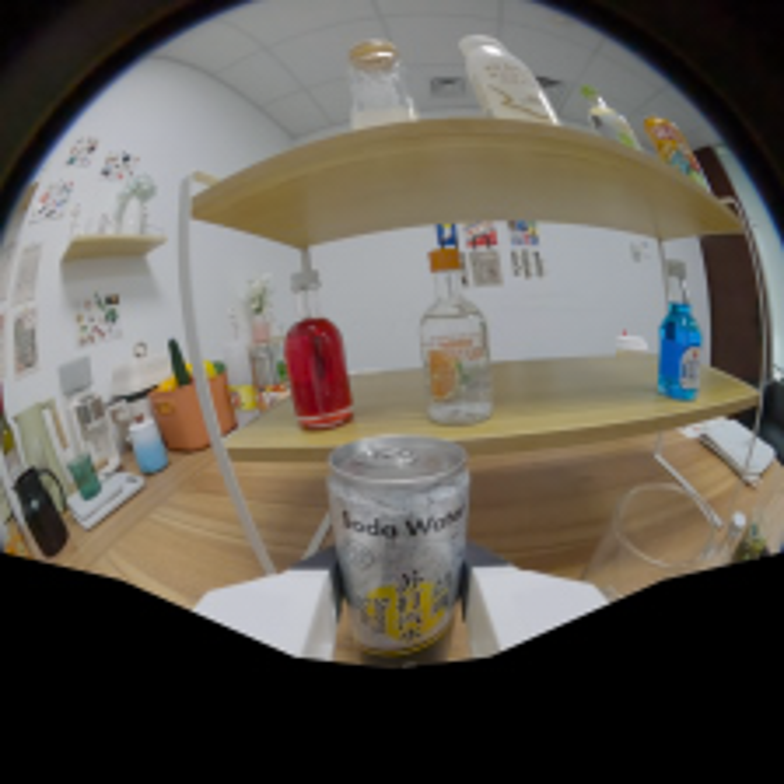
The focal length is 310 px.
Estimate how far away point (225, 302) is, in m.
1.19
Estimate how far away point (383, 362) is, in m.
2.04
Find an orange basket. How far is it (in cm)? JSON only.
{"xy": [176, 411], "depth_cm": 53.8}
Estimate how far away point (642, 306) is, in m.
1.61
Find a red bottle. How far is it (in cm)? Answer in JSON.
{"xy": [313, 344], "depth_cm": 17.2}
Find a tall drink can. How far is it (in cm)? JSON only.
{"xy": [397, 505], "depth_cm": 8.3}
